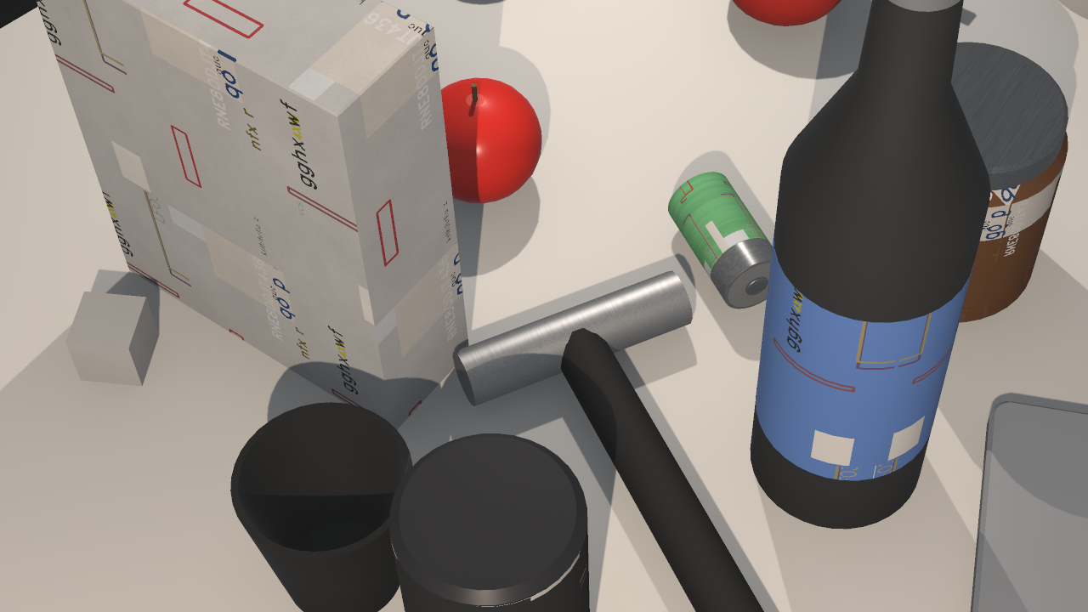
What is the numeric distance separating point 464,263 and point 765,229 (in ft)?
0.49

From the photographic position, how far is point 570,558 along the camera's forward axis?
2.145 ft

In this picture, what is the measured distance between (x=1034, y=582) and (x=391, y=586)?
0.27m

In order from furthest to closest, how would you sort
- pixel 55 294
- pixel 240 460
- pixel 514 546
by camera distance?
pixel 55 294 → pixel 240 460 → pixel 514 546

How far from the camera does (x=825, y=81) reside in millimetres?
944

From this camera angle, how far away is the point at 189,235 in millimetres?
806

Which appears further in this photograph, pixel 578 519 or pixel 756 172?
pixel 756 172

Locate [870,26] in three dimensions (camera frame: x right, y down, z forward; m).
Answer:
(0.108, -0.092, 0.590)

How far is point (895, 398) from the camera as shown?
0.70 meters

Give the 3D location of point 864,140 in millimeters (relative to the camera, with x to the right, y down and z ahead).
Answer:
(110, -57, 615)

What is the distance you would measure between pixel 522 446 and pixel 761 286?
8.09 inches

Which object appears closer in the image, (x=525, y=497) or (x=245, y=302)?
(x=525, y=497)

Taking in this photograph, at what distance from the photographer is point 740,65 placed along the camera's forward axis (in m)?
0.95

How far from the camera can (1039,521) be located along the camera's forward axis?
765 millimetres

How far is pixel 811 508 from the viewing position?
2.534 ft

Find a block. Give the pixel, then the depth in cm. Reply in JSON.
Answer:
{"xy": [112, 338], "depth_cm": 81.8}

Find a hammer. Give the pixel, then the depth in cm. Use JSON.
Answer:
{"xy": [620, 419], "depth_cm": 78.8}

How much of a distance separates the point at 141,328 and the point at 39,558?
0.377 ft

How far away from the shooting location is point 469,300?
0.86 meters
